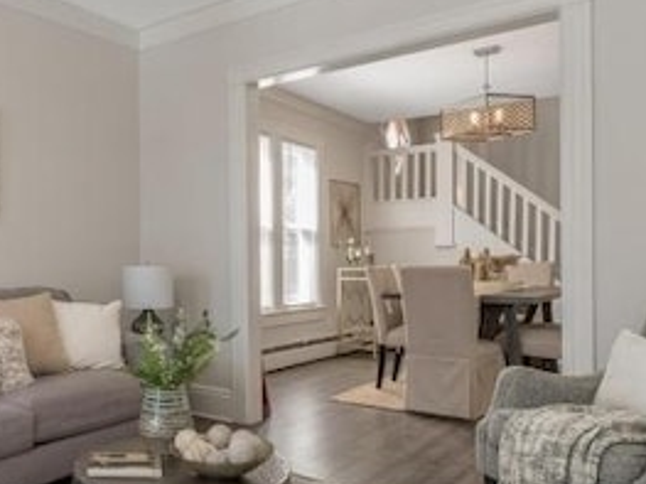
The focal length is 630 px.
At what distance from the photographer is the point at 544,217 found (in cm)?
727

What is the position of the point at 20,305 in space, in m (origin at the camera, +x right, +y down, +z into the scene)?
(-1.56, 0.33, 3.00)

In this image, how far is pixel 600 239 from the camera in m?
3.30

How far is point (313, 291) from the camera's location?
7.22 meters

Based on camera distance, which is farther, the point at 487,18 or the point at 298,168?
the point at 298,168

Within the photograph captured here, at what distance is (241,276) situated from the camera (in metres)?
4.14

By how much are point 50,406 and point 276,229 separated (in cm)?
428

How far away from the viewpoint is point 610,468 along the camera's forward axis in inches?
88.7

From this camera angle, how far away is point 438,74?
6578 mm

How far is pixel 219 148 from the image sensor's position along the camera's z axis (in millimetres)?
4227

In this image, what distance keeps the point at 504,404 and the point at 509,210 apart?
500 centimetres

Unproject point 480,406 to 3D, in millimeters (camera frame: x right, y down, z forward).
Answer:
(946, 1098, 4602)

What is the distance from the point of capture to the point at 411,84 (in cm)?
685

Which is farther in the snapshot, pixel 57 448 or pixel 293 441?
pixel 293 441

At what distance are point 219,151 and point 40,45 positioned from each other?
1.34m

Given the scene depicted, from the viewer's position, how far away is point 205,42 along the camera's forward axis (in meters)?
4.31

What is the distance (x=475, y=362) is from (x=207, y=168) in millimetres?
2182

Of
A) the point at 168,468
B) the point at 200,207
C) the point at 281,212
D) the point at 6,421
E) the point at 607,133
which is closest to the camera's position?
the point at 168,468

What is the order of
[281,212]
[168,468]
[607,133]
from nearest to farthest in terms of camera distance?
1. [168,468]
2. [607,133]
3. [281,212]

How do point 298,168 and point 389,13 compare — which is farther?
point 298,168

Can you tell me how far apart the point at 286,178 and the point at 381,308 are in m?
2.03

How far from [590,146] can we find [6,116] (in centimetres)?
303

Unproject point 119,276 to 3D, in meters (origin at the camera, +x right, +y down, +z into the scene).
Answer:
(-1.45, 0.24, 4.29)
